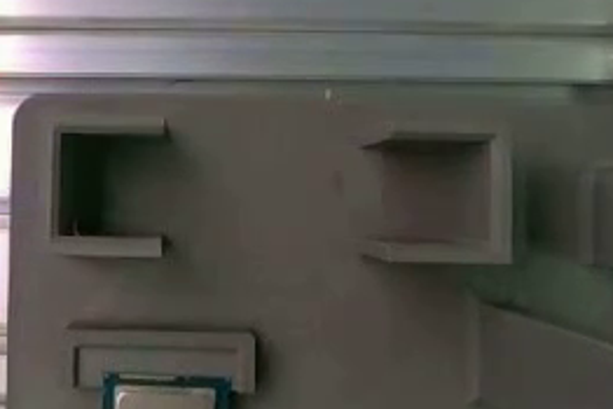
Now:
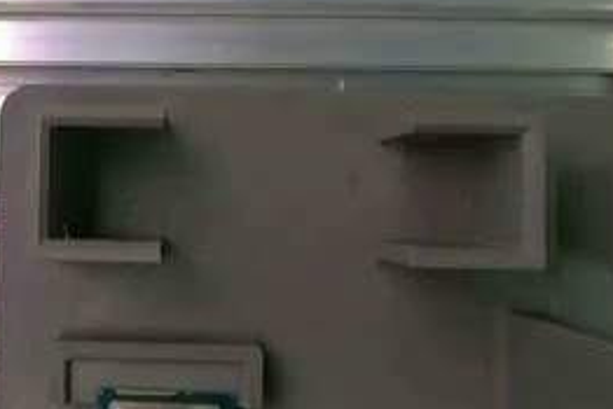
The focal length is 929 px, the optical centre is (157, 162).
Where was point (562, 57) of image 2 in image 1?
[532, 68]
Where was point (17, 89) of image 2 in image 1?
[30, 98]
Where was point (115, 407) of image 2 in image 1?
[120, 391]
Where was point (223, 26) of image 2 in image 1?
[218, 40]
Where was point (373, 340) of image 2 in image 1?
[356, 329]
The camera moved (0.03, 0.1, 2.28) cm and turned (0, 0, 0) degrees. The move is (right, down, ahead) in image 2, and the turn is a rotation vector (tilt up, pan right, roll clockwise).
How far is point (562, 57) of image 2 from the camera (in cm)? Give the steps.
In image 1: (532, 68)
Lens distortion: small
Corrected for the turn = (532, 68) rotated by (0, 0, 0) degrees = (532, 68)
Disparity in x = 532 − 562 = -30 px
Pixels from centre = 532 − 157 = 375 px
Depth = (focal length × move right − pixels from centre × move ahead) ÷ disparity = (929 × 0.03 − 375 × 2.28) ÷ (-30) = (27.87 − 855) ÷ (-30) = -827.13 ÷ (-30) = 27.6 cm
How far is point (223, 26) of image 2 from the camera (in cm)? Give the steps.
In image 1: (218, 40)
Lens distortion: small
Corrected for the turn = (218, 40) rotated by (0, 0, 0) degrees = (218, 40)
Disparity in y = 40 − 26 = 14 px
Pixels from centre = 40 − 162 = -122 px
Depth = (focal length × move down − pixels from centre × move ahead) ÷ disparity = (929 × 0.1 − (-122) × 2.28) ÷ 14 = (92.9 − (-278.16)) ÷ 14 = 371.06 ÷ 14 = 26.5 cm
